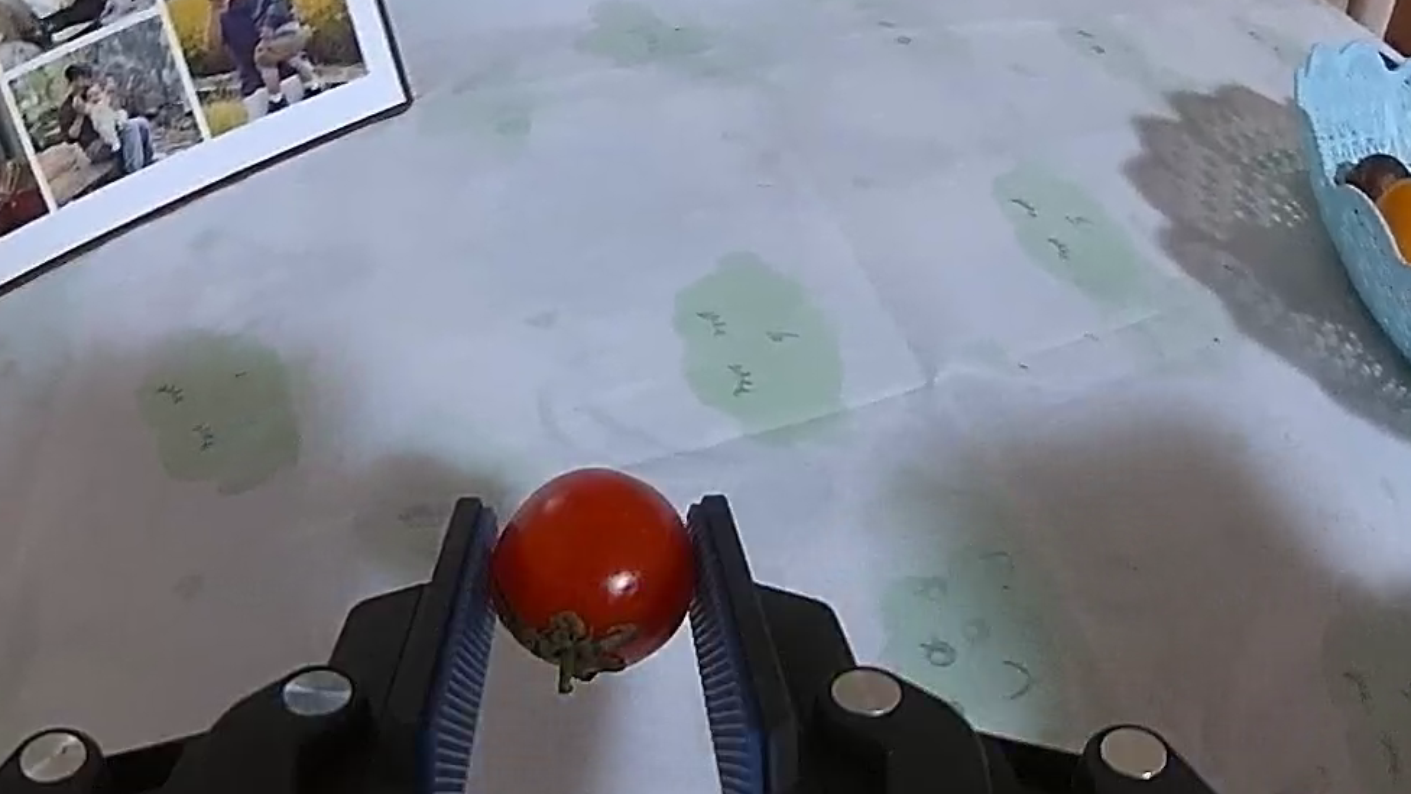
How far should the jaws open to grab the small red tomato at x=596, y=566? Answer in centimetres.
2.8 centimetres.

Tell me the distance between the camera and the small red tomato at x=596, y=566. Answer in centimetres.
11.0 centimetres.

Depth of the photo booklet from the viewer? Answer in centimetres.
28.4 centimetres.

